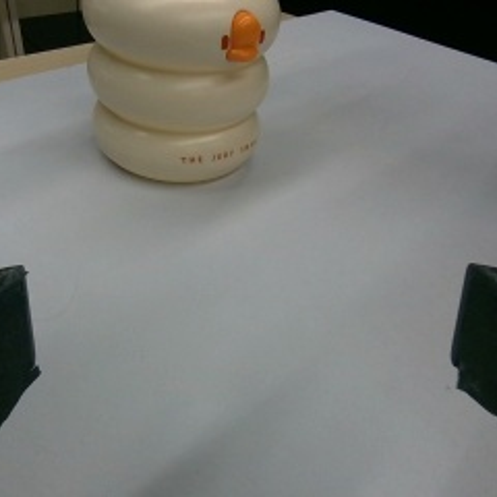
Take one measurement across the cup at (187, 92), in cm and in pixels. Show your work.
Physical span ≈ 9.3 cm
Opposite edges: (94, 92), (266, 92)
Span in pixels = 266 - 94 = 172 px
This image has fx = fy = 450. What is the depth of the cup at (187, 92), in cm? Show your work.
Distance from the camera = focal length * physical span / span in pixels = 450 * 9.3 / 172 = 24.3 cm
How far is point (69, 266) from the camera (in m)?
0.21
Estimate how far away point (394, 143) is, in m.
0.33
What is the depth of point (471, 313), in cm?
8.8
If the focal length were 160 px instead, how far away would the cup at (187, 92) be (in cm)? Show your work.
Distance from the camera = focal length * physical span / span in pixels = 160 * 9.3 / 172 = 8.7 cm
